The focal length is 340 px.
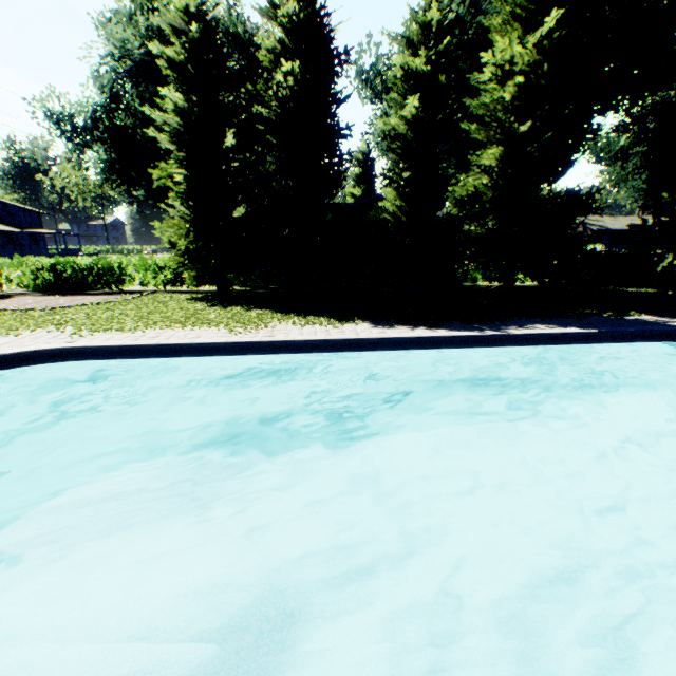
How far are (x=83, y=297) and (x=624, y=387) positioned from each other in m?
21.9

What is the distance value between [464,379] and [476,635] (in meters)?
6.00

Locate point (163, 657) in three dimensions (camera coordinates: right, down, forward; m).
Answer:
(-2.23, 4.07, 4.31)

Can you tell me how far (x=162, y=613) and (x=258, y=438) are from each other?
447 cm

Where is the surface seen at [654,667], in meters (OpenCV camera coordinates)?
(3.67, 3.82, 3.92)

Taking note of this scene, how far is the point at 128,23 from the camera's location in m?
24.2

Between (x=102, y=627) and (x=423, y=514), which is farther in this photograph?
(x=423, y=514)

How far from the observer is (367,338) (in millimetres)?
8789

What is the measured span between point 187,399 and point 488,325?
28.8 feet

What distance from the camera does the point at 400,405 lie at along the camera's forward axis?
372 inches

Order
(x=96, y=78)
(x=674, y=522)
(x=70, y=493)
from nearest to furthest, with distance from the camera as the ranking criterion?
(x=674, y=522), (x=70, y=493), (x=96, y=78)

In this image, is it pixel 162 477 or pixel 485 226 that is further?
pixel 485 226

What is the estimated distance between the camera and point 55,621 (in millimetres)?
4820

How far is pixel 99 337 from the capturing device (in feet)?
29.6

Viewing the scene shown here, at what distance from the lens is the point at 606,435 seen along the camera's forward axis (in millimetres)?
8312

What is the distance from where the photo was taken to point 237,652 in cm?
432

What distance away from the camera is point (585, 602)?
183 inches

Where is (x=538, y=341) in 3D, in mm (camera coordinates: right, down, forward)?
(5529, 102, 9336)

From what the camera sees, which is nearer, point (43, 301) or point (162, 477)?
point (162, 477)

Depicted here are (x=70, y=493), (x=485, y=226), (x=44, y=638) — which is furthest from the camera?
(x=485, y=226)

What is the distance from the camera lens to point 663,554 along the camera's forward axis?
525cm

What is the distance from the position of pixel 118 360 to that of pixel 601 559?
410 inches

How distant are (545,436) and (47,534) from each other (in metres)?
10.9
